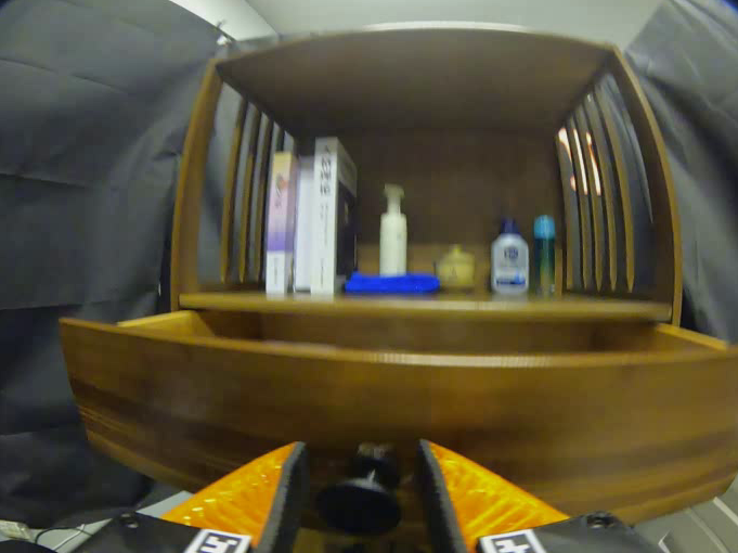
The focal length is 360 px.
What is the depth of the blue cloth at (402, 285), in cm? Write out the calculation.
Real size ≈ 13.7 cm
Opposite edges: (345, 285), (440, 285)
Size in pixels = 440 - 345 = 95 px
Depth = focal length · real size / size in pixels = 360 · 13.7 / 95 = 51.9 cm
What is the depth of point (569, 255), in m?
0.569
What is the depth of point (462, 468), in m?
0.116
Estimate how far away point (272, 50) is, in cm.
33.5
